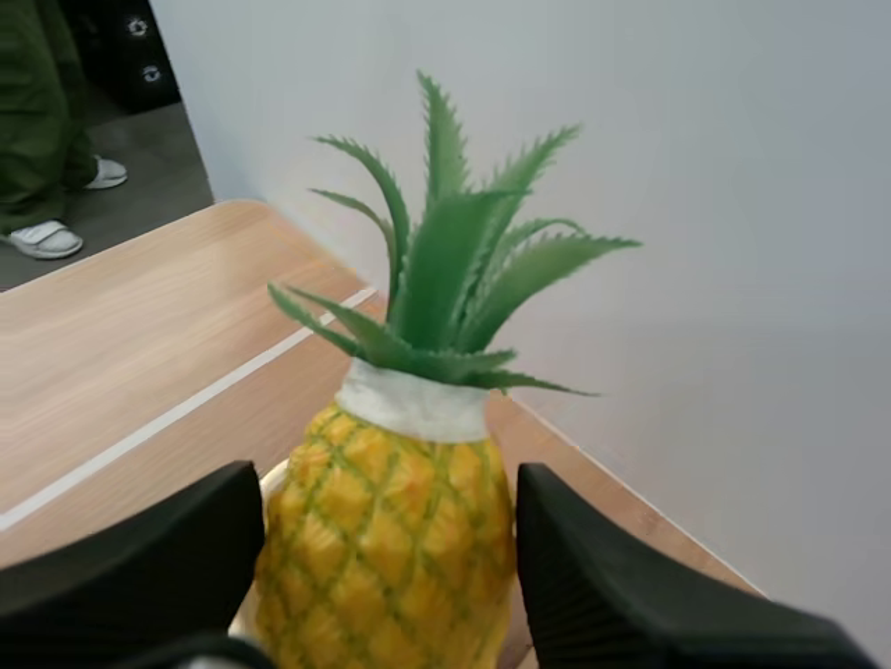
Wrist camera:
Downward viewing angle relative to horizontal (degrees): 48
